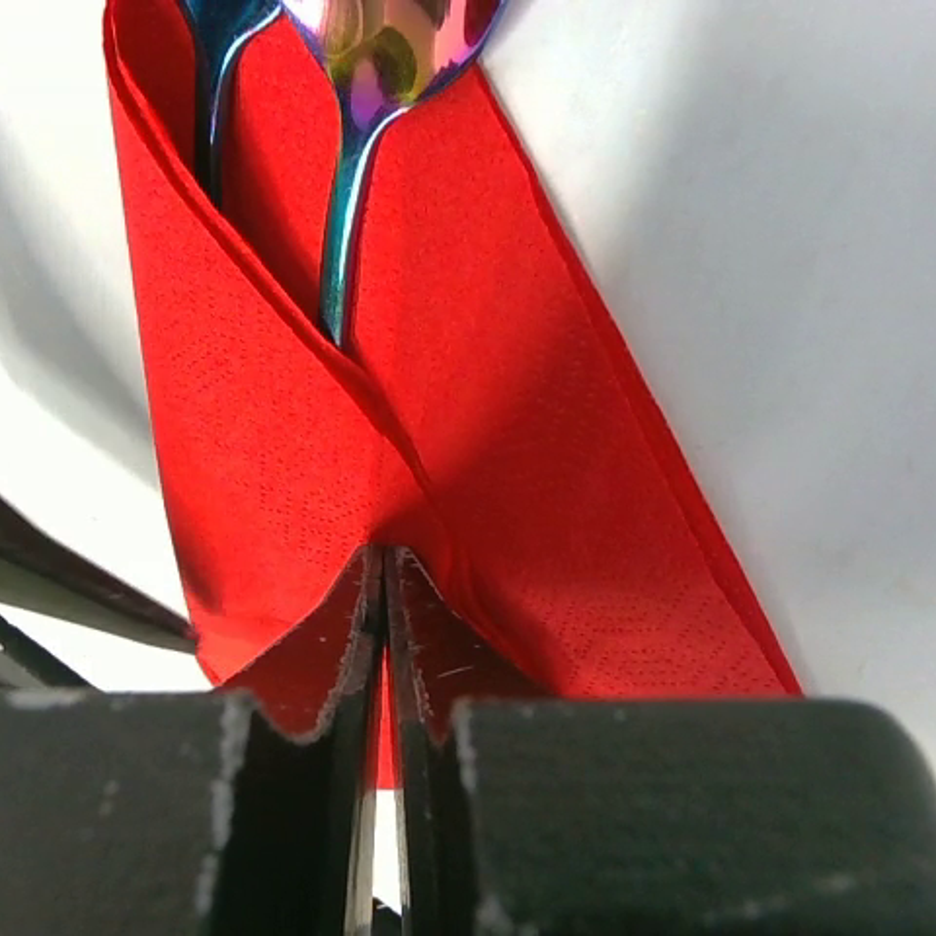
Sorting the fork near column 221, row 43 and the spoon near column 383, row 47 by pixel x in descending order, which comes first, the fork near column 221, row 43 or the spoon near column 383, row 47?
The spoon.
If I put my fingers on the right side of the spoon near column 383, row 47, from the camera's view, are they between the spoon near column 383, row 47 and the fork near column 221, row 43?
No.
